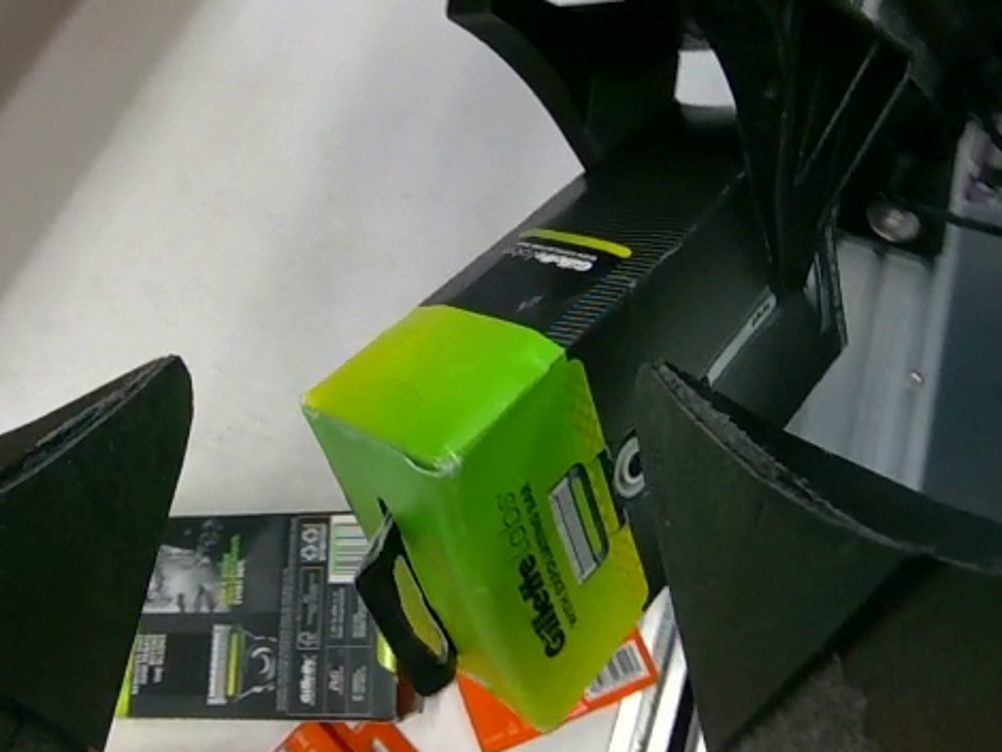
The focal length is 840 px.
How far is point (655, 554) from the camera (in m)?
0.238
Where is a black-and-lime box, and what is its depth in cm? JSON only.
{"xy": [256, 623], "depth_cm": 41.0}
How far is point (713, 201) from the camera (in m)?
0.235
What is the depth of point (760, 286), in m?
0.254
